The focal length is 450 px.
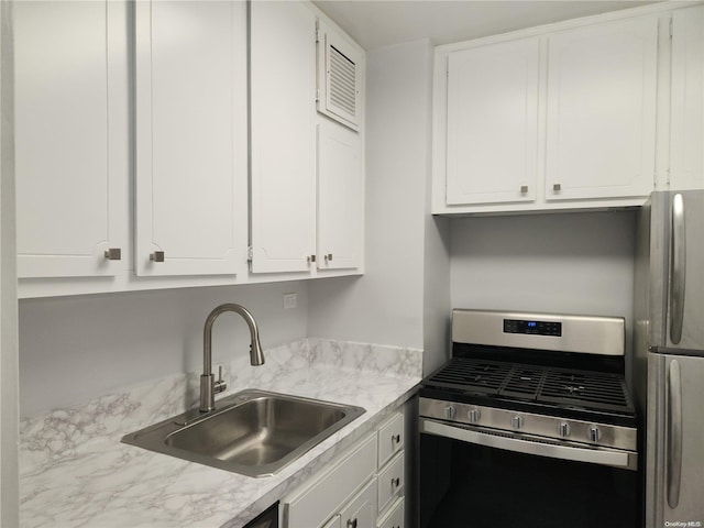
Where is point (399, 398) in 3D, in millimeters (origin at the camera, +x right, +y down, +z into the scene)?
(199, 561, 1885)

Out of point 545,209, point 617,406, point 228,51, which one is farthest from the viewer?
point 545,209

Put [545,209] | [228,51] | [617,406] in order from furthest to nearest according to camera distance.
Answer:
[545,209] → [617,406] → [228,51]

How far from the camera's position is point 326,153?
1951 mm

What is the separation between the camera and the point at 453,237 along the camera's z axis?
8.52 feet

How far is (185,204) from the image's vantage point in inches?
49.2

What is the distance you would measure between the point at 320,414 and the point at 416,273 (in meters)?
0.81

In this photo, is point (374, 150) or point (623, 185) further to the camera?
point (374, 150)

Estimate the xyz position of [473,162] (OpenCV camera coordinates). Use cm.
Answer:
(59, -49, 218)

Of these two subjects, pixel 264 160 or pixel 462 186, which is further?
pixel 462 186

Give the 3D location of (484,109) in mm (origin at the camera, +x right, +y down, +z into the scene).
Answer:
(630, -734, 2150)

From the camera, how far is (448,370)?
86.2 inches

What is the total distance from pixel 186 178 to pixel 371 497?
1273 millimetres

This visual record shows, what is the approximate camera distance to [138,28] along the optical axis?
1.10m

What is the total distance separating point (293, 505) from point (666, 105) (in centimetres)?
204

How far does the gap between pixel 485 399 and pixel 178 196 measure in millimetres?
1365

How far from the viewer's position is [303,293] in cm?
243

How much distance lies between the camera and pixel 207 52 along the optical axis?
132 centimetres

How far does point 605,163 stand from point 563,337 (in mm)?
834

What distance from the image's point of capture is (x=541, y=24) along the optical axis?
2035 millimetres

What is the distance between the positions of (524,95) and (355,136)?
80 centimetres

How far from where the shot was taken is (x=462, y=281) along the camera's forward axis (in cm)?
258
